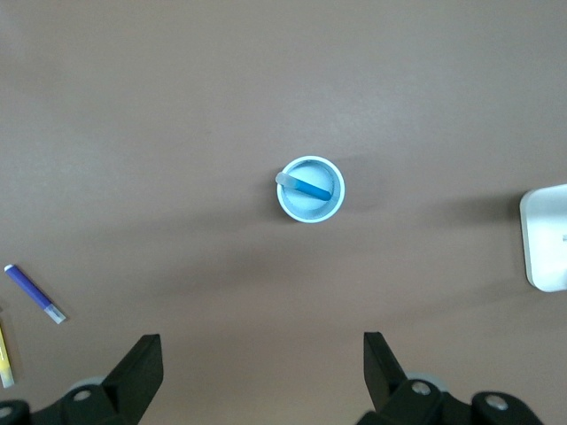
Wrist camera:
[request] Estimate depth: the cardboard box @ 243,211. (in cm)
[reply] I can't answer that: there isn't a cardboard box in the photo.
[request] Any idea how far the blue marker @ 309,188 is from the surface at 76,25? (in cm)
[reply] Straight line: 44.4 centimeters.
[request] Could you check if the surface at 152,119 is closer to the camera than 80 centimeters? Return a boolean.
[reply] true
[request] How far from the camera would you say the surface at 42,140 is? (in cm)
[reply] Looks like 55.9 centimeters.
